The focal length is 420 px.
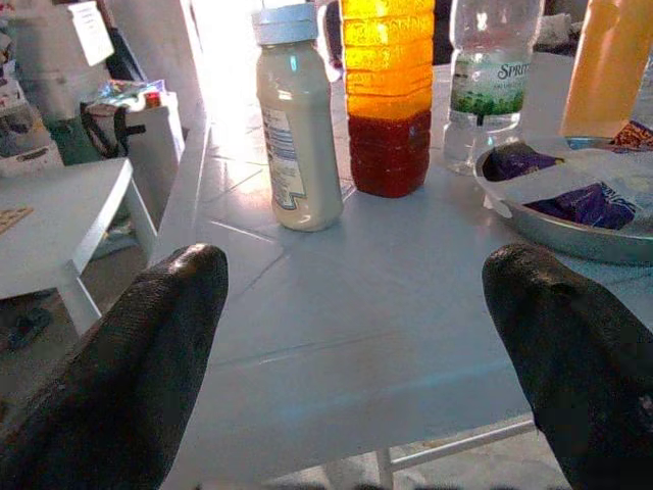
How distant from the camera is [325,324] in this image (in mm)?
218

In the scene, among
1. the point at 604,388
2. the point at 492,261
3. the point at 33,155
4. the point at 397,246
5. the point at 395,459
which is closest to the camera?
the point at 604,388

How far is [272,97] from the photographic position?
0.831ft

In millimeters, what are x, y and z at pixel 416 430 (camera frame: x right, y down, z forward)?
(38, 82, 182)

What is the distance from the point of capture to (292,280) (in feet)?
0.83

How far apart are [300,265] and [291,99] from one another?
10.2 centimetres

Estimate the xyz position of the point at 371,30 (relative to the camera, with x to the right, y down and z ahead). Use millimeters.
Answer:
(29, -145, 279)

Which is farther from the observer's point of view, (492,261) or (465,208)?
(465,208)

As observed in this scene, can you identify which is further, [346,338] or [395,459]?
[395,459]

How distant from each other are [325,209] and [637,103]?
371 mm

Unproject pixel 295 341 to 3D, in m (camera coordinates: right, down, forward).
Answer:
(-0.017, 0.049, 0.210)

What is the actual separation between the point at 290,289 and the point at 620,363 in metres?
0.20

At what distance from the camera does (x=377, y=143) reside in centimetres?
31.7

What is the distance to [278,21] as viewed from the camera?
0.756 feet

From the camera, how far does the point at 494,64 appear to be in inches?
12.22

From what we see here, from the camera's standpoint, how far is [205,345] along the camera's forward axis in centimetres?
8.7

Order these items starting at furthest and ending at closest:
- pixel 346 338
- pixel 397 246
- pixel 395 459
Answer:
pixel 395 459
pixel 397 246
pixel 346 338

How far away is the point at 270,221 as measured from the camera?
0.32 m

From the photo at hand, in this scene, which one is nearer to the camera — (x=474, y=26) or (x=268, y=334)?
(x=268, y=334)

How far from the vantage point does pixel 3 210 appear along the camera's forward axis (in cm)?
107.5

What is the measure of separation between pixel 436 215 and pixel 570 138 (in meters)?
0.13

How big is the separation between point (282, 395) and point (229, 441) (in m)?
0.03

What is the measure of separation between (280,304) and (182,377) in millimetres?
162
